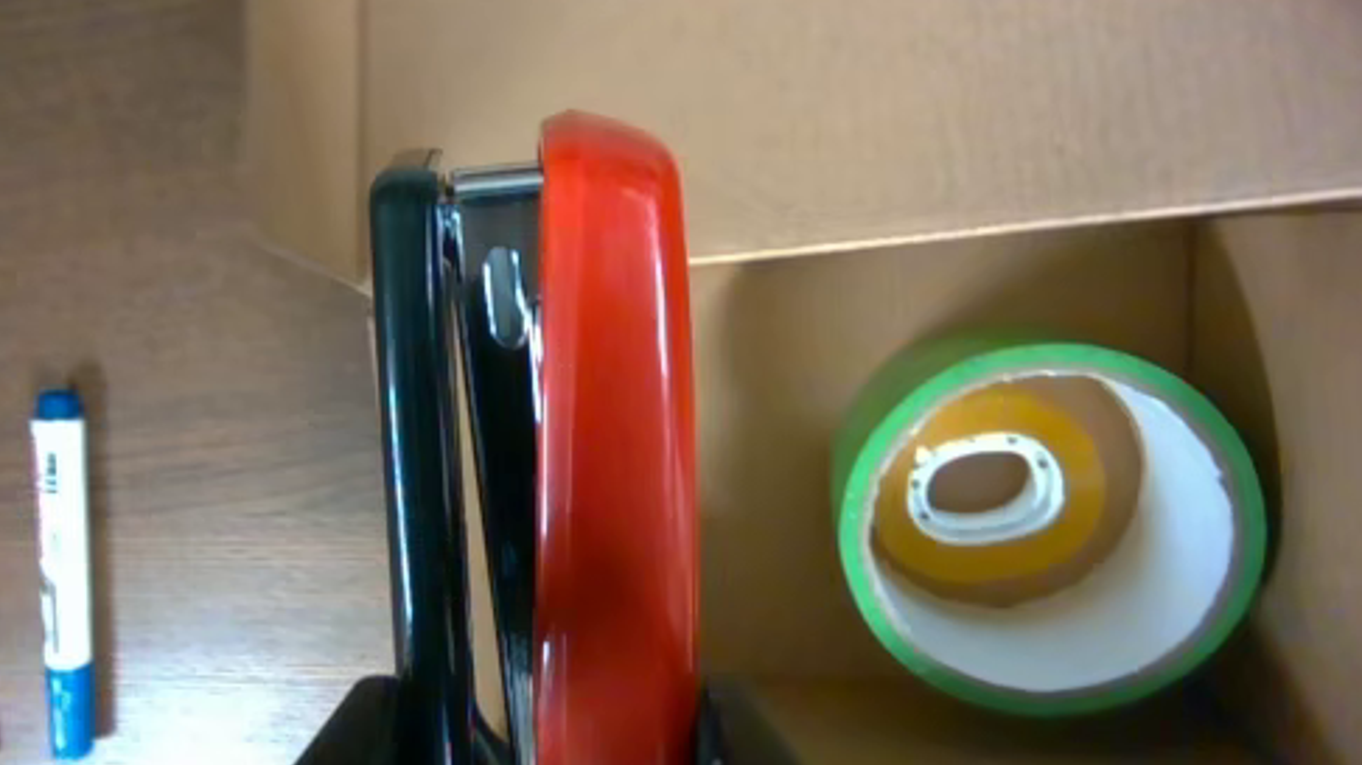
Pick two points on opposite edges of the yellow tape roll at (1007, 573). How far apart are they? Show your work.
True size ≈ 5.9 cm
Edge pixels: (931, 589), (1054, 405)
Apparent size = √((1054 − 931)² + (589 − 405)²) = 221 px
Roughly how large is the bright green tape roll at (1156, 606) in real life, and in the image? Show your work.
True size ≈ 8.8 cm
Edge pixels: (1033, 712), (1062, 346)
Apparent size = √((1062 − 1033)² + (712 − 346)²) = 367 px
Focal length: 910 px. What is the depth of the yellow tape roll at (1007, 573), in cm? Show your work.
Depth = focal length × true size ÷ apparent size = 910 × 5.9 ÷ 221 = 24.3 cm
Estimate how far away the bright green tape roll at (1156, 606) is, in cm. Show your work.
Depth = focal length × true size ÷ apparent size = 910 × 8.8 ÷ 367 = 21.8 cm
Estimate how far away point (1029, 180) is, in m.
0.151
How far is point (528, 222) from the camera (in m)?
0.079
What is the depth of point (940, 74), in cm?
15.6
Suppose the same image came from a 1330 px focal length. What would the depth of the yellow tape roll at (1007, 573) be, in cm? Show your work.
Depth = focal length × true size ÷ apparent size = 1330 × 5.9 ÷ 221 = 35.5 cm
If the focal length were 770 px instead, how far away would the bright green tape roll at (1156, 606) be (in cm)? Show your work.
Depth = focal length × true size ÷ apparent size = 770 × 8.8 ÷ 367 = 18.5 cm
